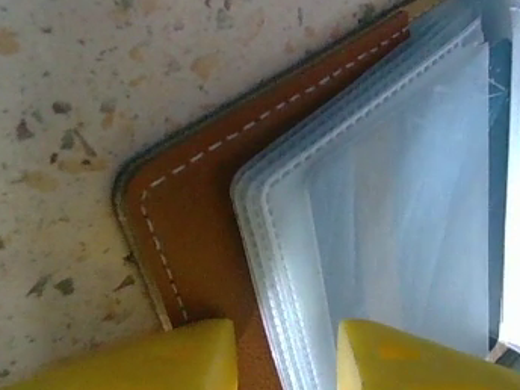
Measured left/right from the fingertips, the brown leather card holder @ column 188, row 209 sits 1.3 cm to the left.
